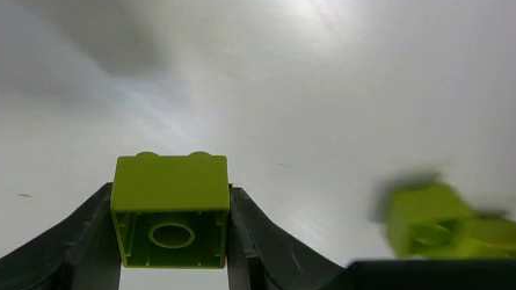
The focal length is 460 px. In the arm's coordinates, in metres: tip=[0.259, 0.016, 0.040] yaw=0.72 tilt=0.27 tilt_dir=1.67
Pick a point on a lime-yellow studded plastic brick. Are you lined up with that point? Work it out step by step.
Lime-yellow studded plastic brick: at (168, 200)
Where the gripper would land: (173, 192)
Error right in the image ≈ -0.003 m
Error up in the image ≈ 0.018 m
Image right, in the arm's axes = (cos(yaw), sin(yaw)) = (cos(0.72), sin(0.72)) = (0.752, 0.659)
Image up, in the arm's axes = (-sin(yaw), cos(yaw)) = (-0.659, 0.752)
Move = error right × image right + error up × image up = -0.003 × (0.752, 0.659) + 0.018 × (-0.659, 0.752) = (-0.014, 0.012) m
New position = tip + move = (0.259, 0.016) + (-0.014, 0.012) = (0.245, 0.028) m
Distance to move = √((-0.014)² + 0.012²) = 0.018 m
Lined up (within 0.02 m)? 0.018 < 0.02, so yes
